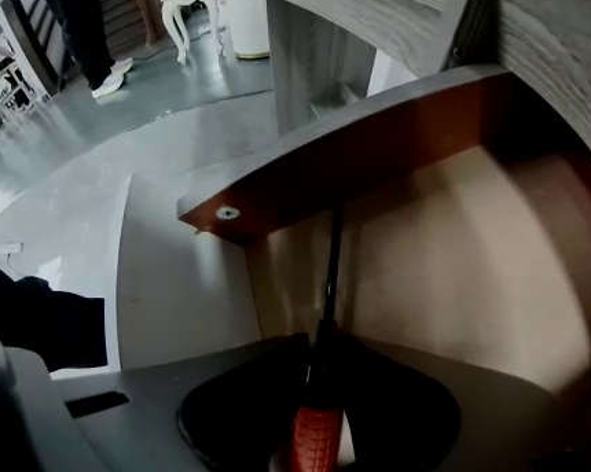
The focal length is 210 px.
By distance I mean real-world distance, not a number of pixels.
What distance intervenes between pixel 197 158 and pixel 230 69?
0.454 metres

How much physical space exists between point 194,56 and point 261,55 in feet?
1.508

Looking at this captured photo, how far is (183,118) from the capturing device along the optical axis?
0.657 meters

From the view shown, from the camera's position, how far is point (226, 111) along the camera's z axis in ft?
2.188

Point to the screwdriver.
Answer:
[312, 435]

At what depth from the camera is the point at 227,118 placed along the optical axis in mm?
687

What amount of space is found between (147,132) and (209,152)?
0.821 feet

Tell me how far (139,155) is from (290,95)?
2.032ft

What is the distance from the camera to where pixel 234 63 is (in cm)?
81.2

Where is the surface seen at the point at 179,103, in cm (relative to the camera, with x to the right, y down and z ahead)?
(-46.5, -51.0, 68.6)

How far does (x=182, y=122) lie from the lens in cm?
66.5

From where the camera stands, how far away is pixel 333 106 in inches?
25.51

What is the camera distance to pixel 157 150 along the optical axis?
0.707 meters

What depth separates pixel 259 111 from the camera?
27.11 inches

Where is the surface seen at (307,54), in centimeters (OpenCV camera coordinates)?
(2.1, -55.7, 51.3)
